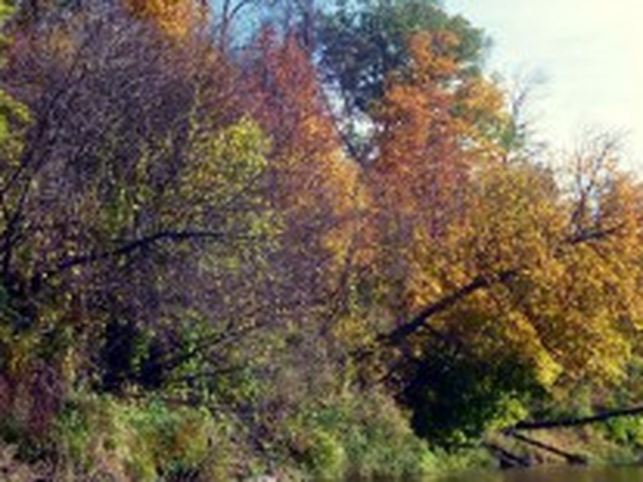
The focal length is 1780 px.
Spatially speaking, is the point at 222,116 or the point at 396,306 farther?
the point at 396,306

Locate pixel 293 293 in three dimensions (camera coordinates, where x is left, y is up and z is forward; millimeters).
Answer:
(724, -1364, 45920)

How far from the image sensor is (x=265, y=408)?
4671 cm

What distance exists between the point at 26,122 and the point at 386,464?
16.3 m

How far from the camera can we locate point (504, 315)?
60.2m

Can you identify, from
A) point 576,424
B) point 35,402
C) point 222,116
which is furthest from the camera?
point 576,424

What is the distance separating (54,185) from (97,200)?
4.00 feet

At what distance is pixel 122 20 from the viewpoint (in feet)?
162

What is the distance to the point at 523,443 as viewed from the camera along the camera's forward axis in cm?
7061

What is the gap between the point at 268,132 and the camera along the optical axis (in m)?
54.6

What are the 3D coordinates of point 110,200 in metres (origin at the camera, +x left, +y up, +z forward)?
(5.34, 1.02, 44.91)

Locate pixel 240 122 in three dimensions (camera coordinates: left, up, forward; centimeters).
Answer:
(213, 311, 4691)

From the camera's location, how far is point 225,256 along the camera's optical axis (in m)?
43.7

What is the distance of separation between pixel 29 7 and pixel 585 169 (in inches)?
783

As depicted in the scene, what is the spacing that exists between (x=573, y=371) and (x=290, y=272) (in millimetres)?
19991

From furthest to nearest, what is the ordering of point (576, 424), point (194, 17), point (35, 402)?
point (576, 424), point (194, 17), point (35, 402)

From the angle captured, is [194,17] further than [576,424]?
No

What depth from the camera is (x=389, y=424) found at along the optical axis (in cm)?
5609

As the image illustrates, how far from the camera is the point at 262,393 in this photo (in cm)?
4559

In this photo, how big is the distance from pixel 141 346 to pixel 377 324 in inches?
609

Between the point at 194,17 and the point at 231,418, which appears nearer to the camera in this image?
the point at 231,418

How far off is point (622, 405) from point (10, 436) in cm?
4336

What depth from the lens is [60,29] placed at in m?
51.5
